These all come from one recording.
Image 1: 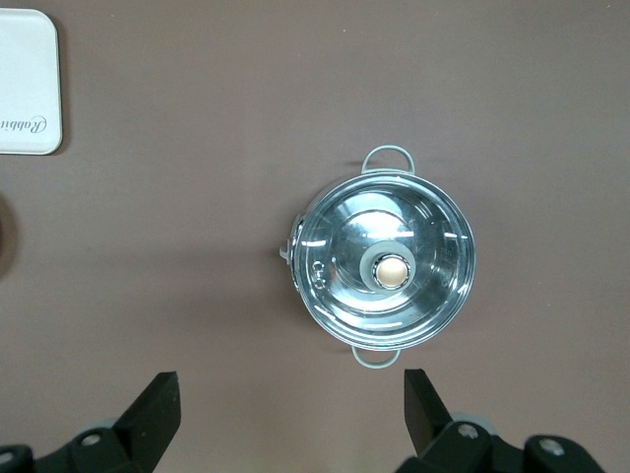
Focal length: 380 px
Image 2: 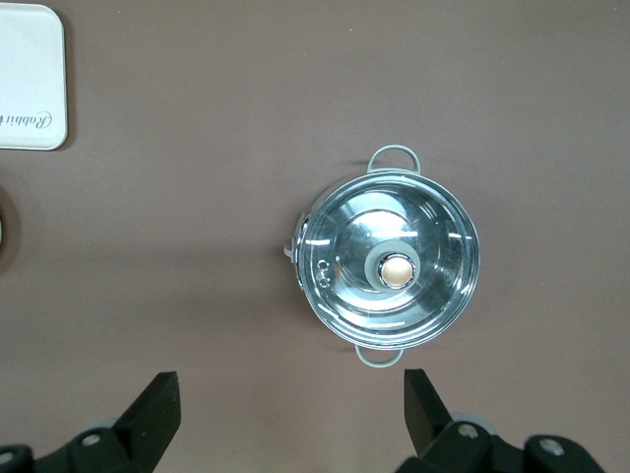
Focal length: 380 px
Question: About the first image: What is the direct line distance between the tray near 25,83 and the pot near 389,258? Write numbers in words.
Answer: sixty-three centimetres

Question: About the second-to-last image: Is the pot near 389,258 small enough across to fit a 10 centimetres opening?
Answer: no

